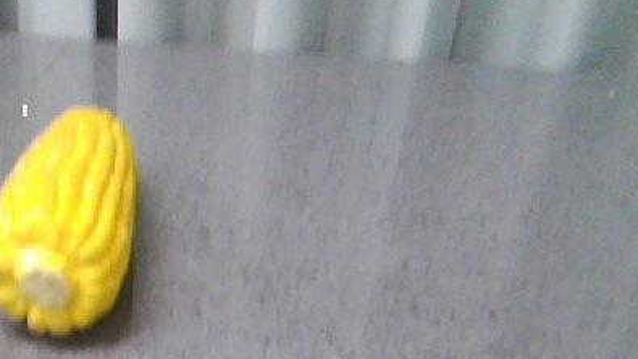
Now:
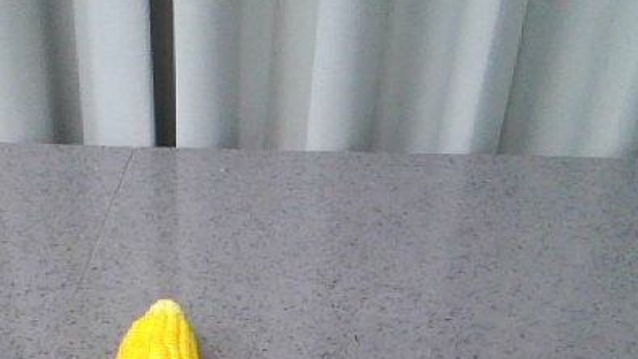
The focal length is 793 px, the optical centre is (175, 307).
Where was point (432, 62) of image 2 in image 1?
out of view
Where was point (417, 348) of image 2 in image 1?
[370, 182]
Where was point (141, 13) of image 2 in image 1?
out of view
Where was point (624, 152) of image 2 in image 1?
[571, 68]
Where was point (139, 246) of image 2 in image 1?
[73, 102]
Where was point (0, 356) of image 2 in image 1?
out of view
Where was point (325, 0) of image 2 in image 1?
out of view
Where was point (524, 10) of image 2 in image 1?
out of view
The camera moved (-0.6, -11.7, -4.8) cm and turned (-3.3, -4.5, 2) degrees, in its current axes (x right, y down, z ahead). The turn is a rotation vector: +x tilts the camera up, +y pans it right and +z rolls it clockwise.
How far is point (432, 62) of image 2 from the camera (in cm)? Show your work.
Match in image 1: out of view, so can't triangulate
Depth ≈ 65.3 cm
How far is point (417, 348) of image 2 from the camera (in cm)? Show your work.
Match in image 1: (370, 182)
Lens distortion: small
With the camera's turn undone = (370, 182) rotated by (3.3, 4.5, -2) degrees = (435, 123)
Parallax in y = 123 - 348 = -225 px
Pixels from centre = 123 - 307 = -184 px
Depth = (focal length · move down - pixels from centre · move ahead) / parallax = (793 · (-11.7) - (-184) · (-4.8)) / (-225) = (-9278.1 - 883.2) / (-225) = -10161.3 / (-225) = 45.2 cm
